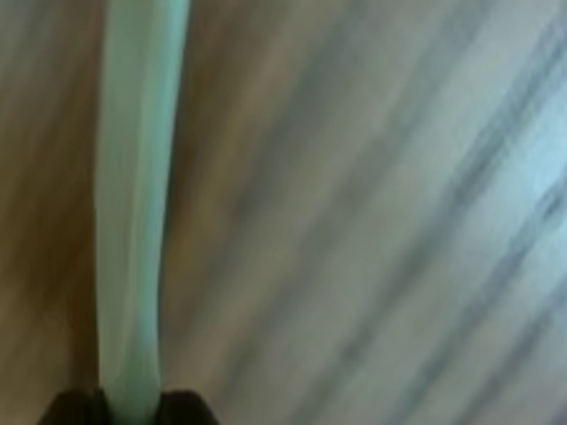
What depth does the camera see the spot at pixel [359, 253] at?
[a] 4 cm [b] 7 cm [c] 11 cm [d] 18 cm
c
What distance is there between the spot at pixel [49, 232] and the spot at pixel [8, 97]? Roughly is fine.
2 cm.
camera to the spot at pixel [8, 97] distance pls
[a] 10 cm [b] 5 cm
a
Please report the distance between the lens and the spot at pixel [222, 108].
[a] 2 cm [b] 10 cm [c] 5 cm
b
depth from camera for the spot at pixel [324, 235]
[a] 11 cm [b] 7 cm [c] 4 cm
a
In this picture, how far from the camera is the spot at pixel [471, 90]?
[a] 7 cm [b] 15 cm [c] 10 cm
c
Depth to the spot at pixel [49, 232], please.
[a] 11 cm [b] 19 cm
a
